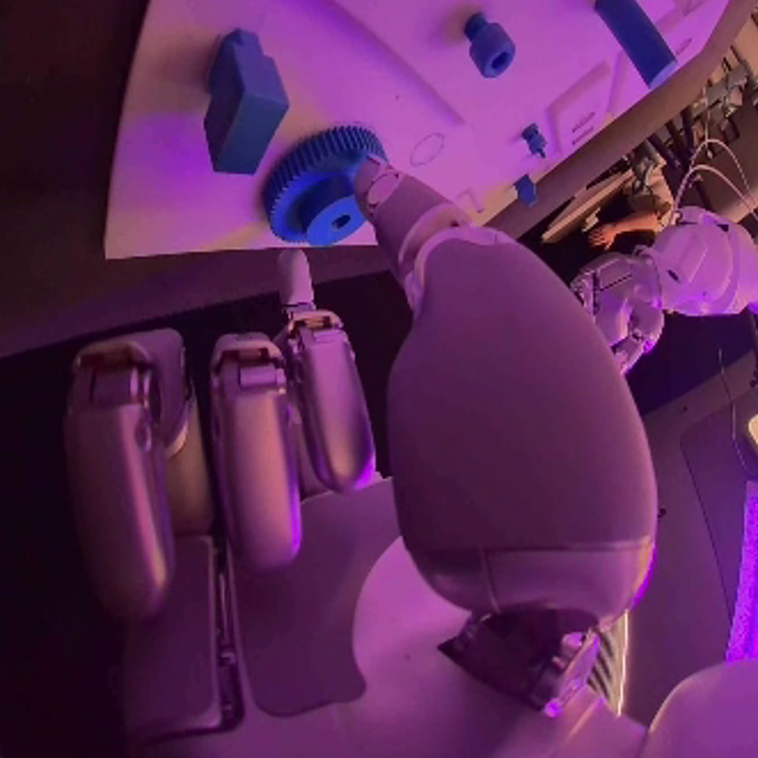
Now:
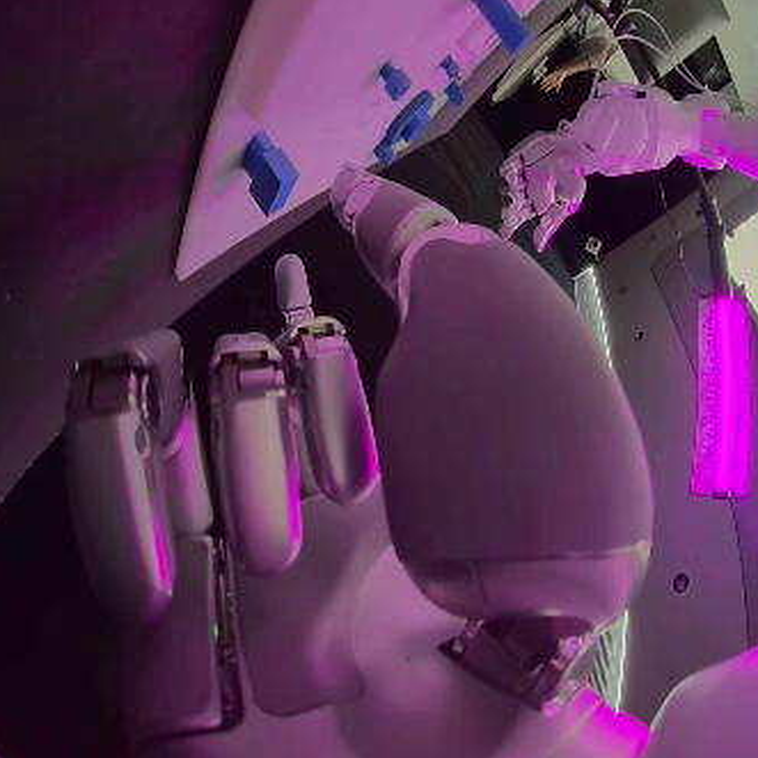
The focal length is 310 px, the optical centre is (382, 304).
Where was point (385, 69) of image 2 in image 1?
[474, 22]
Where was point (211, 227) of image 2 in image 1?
[157, 194]
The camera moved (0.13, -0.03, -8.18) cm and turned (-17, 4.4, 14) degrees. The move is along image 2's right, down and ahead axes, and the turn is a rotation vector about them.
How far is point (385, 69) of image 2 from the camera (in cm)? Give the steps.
Same point in image 1: (474, 22)
Lens distortion: too large to triangulate
Depth ≈ 13.9 cm
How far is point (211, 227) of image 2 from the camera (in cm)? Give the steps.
Same point in image 1: (157, 194)
Lens distortion: too large to triangulate
Depth ≈ 15.8 cm
